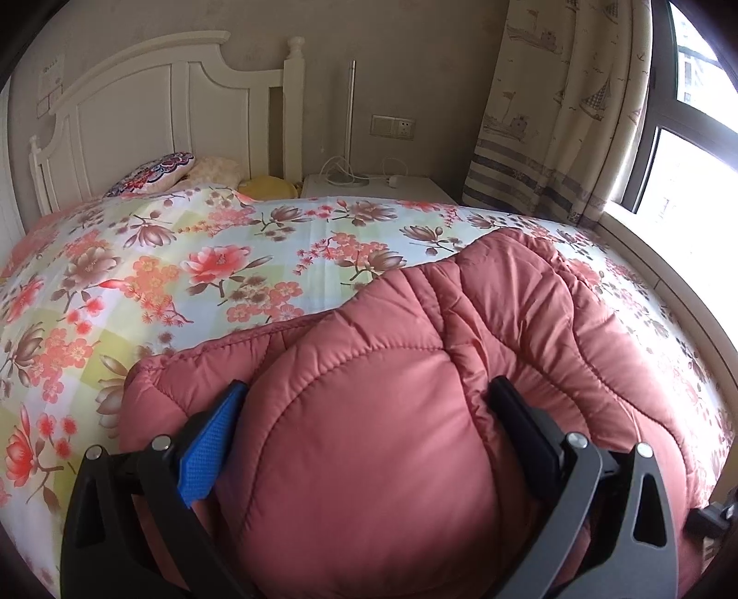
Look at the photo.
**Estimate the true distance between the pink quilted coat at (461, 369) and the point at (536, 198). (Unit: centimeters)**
about 83.1 cm

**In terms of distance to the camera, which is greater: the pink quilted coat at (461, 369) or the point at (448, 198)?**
the point at (448, 198)

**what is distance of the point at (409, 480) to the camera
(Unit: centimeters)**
about 7.6 cm

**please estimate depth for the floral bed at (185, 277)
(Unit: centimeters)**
about 26.4 cm

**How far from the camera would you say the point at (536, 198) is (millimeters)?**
about 707 mm

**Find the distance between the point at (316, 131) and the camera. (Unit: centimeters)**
about 92.8 cm

